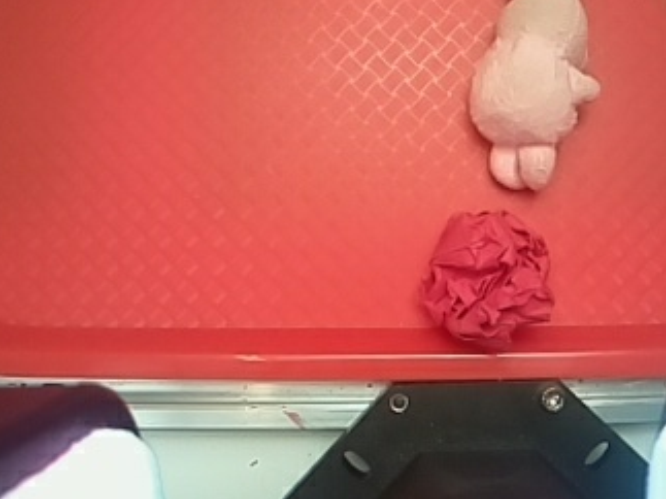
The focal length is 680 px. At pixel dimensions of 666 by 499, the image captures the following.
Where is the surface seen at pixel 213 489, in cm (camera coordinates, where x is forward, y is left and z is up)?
(28.6, 4.9, -9.7)

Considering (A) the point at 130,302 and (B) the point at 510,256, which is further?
(A) the point at 130,302

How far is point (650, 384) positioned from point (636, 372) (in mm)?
19

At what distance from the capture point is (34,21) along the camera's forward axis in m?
0.285

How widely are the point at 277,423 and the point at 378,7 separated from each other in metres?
0.175

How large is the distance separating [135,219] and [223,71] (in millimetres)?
71

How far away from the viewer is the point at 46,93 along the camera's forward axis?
0.934ft

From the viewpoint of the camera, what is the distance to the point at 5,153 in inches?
11.28

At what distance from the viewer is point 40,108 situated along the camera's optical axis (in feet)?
0.935

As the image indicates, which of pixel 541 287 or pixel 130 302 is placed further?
pixel 130 302

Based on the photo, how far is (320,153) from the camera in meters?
0.276

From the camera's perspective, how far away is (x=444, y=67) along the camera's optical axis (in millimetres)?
272

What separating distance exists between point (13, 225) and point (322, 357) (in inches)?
5.52

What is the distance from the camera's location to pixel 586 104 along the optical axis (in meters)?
0.268

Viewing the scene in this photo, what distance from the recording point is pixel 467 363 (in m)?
0.257

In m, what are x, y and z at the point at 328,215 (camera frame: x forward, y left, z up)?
(0.276, 0.002, 0.014)

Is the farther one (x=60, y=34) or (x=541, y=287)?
(x=60, y=34)

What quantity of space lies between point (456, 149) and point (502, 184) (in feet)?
0.076

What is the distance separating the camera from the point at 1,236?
0.943 ft

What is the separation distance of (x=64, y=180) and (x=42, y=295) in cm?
4.8

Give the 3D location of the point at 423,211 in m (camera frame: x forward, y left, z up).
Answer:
(0.273, -0.036, 0.015)
